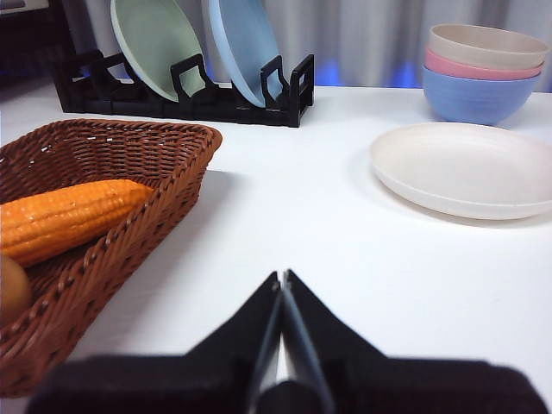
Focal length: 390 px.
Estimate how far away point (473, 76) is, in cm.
47.1
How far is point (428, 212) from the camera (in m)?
0.368
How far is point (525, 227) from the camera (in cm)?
34.1
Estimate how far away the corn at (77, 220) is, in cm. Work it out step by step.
Real span ≈ 4.7 cm
Endpoints: (67, 187), (84, 243)
Apparent span = √((84 - 67)² + (243 - 187)²) = 59 px
Distance = focal length × real span / apparent span = 390 × 4.7 / 59 = 31.1 cm
